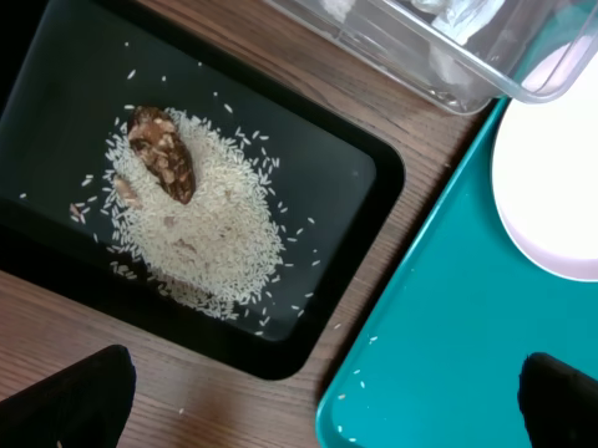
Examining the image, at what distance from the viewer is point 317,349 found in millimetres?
328

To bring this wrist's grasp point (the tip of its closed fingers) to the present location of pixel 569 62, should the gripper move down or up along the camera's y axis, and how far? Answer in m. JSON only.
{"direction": "up", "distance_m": 0.114}

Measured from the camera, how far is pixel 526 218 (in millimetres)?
306

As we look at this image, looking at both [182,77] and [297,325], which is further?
[297,325]

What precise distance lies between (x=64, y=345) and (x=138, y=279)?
0.080m

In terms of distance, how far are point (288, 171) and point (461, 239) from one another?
147mm

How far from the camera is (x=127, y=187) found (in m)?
0.292

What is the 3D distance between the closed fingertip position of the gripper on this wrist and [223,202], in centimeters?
21.3

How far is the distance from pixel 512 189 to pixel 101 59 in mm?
308

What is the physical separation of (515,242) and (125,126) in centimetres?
29.4

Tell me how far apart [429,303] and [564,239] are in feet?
0.400

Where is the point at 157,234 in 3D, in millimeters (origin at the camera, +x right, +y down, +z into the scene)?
(-101, 8, 298)

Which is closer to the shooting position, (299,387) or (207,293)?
(207,293)

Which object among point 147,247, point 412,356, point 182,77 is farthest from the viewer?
point 412,356

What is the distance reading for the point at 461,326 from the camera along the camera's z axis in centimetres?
32.8

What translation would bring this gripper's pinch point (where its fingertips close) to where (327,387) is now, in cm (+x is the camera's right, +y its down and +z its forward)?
(1.8, 10.3, 24.1)

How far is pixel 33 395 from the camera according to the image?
0.231ft

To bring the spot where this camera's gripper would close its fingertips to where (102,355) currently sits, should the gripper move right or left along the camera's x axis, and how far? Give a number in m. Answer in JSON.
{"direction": "left", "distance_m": 0.048}

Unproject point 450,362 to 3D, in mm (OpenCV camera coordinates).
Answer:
(129, 118, 335)

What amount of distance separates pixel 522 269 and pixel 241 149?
245mm

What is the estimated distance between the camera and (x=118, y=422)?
9.3cm

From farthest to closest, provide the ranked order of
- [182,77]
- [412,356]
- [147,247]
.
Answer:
1. [412,356]
2. [147,247]
3. [182,77]

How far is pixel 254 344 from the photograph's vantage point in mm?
320

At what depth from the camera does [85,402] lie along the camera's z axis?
0.080 meters

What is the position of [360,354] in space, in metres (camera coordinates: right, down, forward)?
(0.051, 0.107, 0.328)

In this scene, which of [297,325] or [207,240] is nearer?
[207,240]

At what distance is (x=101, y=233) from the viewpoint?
0.300 m
